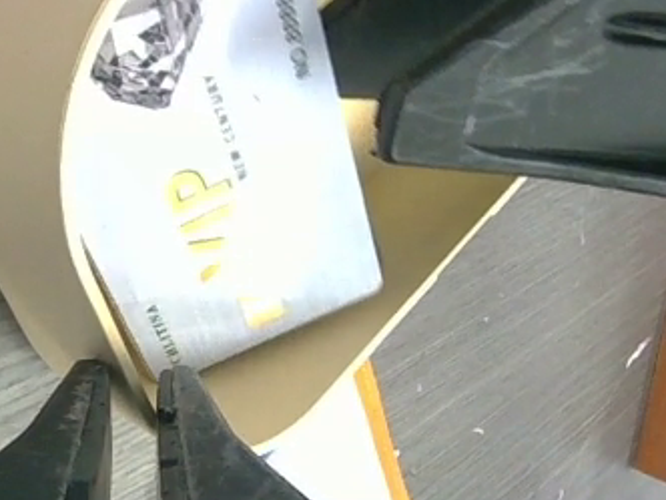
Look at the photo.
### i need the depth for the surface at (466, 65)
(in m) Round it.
0.13

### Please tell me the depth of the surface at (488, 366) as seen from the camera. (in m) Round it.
0.35

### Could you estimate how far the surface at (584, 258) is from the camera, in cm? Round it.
40

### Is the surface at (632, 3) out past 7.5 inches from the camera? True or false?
false

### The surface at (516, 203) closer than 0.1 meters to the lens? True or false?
false

